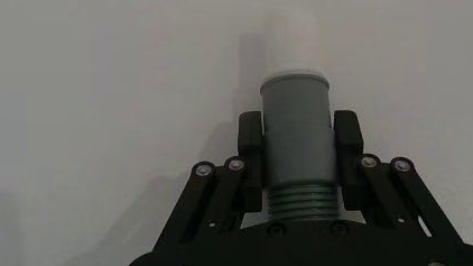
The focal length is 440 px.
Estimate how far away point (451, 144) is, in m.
0.17
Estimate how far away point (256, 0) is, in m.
0.21
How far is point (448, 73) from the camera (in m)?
0.19
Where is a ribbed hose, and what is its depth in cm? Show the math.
Pixel: (299, 201)
Edge pixels: (269, 201), (337, 201)
Size in pixels = 337 - 269 = 68 px
True size: about 2.3 cm
Distance from the camera = focal length * true size / size in pixels = 440 * 2.3 / 68 = 14.9 cm
